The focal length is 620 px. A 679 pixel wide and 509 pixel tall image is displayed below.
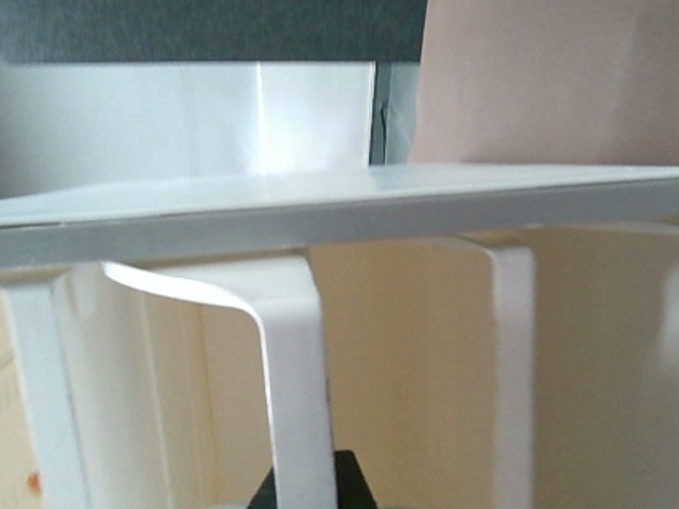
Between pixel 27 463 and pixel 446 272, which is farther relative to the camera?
pixel 27 463

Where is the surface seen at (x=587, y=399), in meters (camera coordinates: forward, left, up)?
(0.264, -0.108, -0.063)

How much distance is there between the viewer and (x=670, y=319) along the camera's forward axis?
8.28 inches

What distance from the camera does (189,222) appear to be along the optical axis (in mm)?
159

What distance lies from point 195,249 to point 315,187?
67 millimetres

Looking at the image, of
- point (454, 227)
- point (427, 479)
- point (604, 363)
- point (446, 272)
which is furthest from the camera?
point (427, 479)

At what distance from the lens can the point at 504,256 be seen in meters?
0.179

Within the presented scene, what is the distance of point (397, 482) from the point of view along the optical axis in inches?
11.90

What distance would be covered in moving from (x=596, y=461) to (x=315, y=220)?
183mm

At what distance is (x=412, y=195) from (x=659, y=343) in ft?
0.389

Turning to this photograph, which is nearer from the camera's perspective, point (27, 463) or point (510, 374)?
point (510, 374)

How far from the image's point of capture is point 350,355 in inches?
11.49

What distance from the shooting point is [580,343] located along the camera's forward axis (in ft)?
0.867

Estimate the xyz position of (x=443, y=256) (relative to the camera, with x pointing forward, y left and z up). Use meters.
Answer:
(0.228, -0.038, -0.001)

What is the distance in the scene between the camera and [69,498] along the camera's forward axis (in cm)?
17.4

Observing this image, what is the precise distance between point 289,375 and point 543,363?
0.177 m

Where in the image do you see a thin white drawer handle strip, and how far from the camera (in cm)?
(297, 377), 13.0 cm

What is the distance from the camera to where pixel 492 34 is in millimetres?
430
